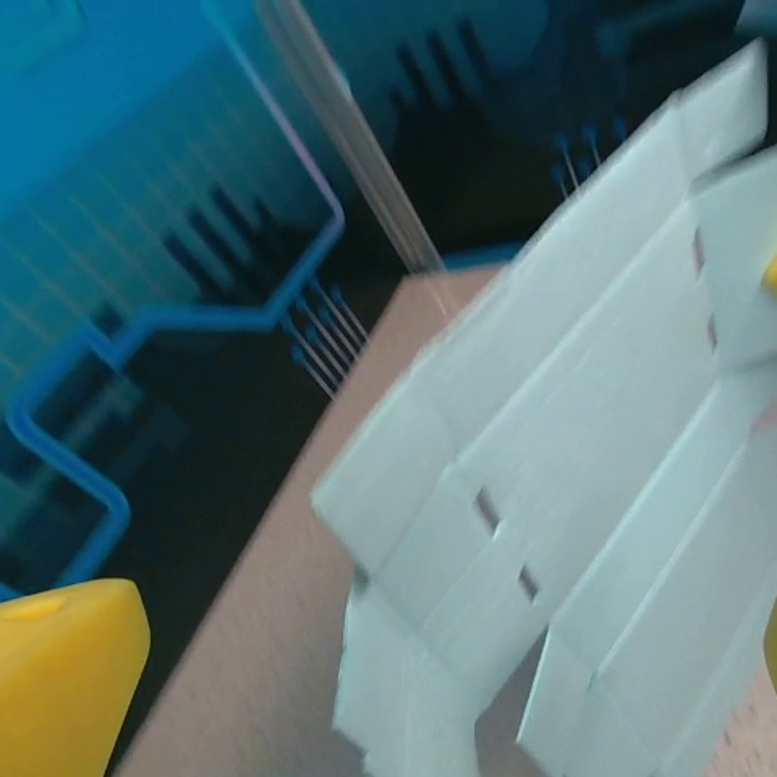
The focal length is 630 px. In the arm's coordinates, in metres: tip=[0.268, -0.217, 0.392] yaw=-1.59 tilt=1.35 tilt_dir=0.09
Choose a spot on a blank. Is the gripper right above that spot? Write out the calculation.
Blank: pixel (573, 471)
Spot straight below the gripper: below the picture
Gap right in the picture ≈ 0.000 m
Gap up in the picture ≈ 0.110 m
Picture right, in the arm's axes = (cos(yaw), sin(yaw)) = (cos(-1.59), sin(-1.59)) = (-0.019, -1.000)
Picture up, in the arm's axes = (-sin(yaw), cos(yaw)) = (1.000, -0.019)
Move = gap right * picture right + gap up * picture up = 0.000 * (-0.019, -1.000) + 0.110 * (1.000, -0.019) = (0.110, -0.002) m
New position = tip + move = (0.268, -0.217) + (0.110, -0.002) = (0.378, -0.219) m
Length of the move = sqrt(0.110^2 + (-0.002)^2) = 0.110 m
Lined up (within 0.02 m)? 0.110 >= 0.02, so no
